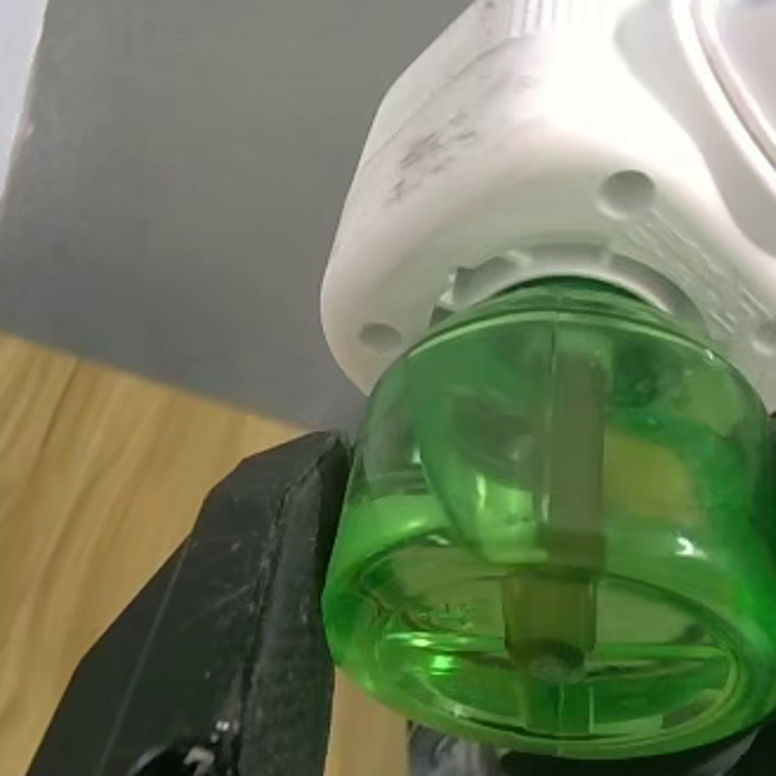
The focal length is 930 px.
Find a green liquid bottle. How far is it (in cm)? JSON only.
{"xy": [557, 583], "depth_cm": 7.6}
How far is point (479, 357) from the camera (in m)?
0.09
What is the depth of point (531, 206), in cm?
9.4
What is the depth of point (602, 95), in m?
0.09
